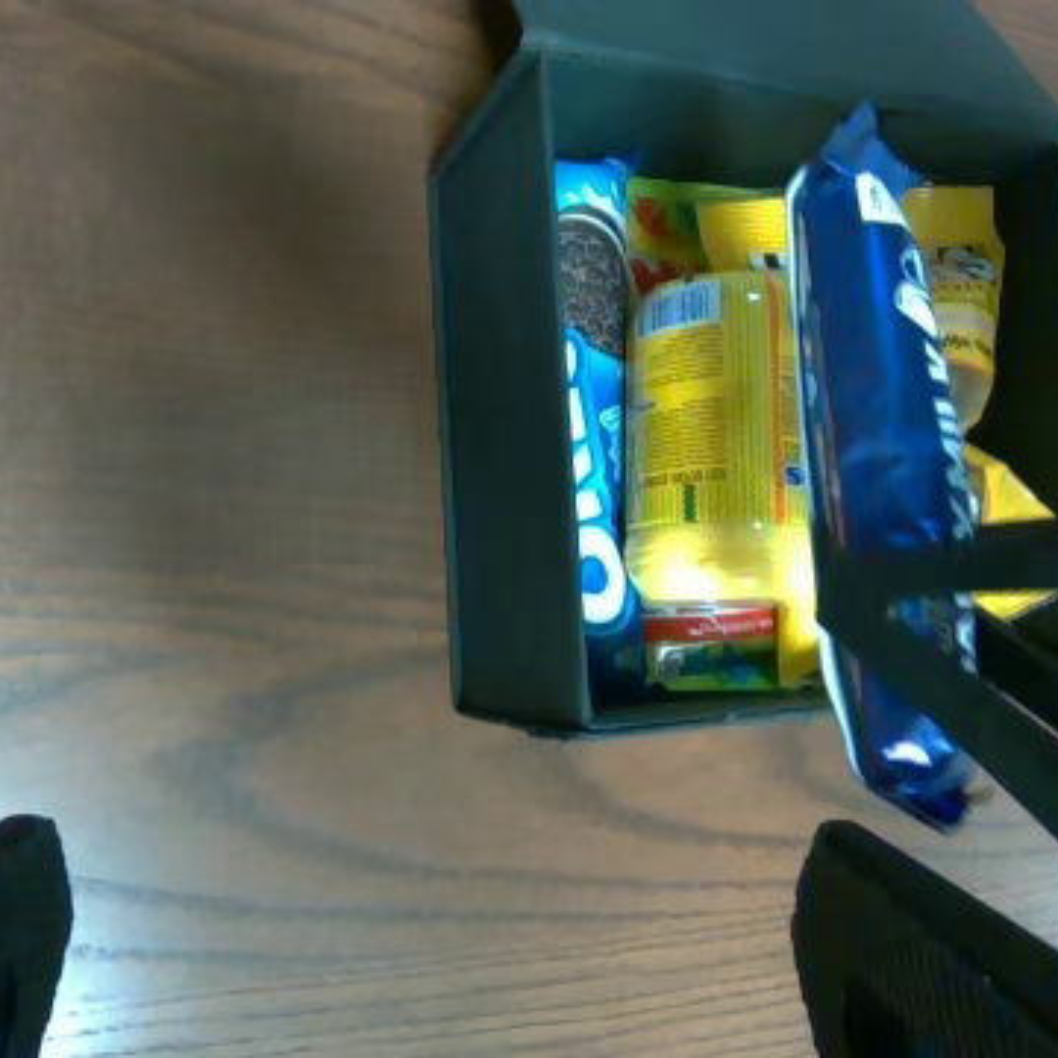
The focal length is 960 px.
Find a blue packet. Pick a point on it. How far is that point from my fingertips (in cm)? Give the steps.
Where the fingertips would meet: pixel (416, 868), depth ≈ 9.5 cm
Blue packet: pixel (589, 180), depth ≈ 29.0 cm
Ahead = object depth - fingertip depth = 29.0 - 9.5 = 19.5 cm
Right of the fingertips ≈ 5.1 cm
Down from the fingertips ≈ -14.0 cm
Distance = sqrt(ahead^2 + right^2 + down^2) = sqrt(19.5^2 + 5.1^2 + (-14.0)^2) = 24.5 cm
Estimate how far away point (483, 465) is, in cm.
28.9
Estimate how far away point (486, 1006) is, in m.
0.302
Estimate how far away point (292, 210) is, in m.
0.308
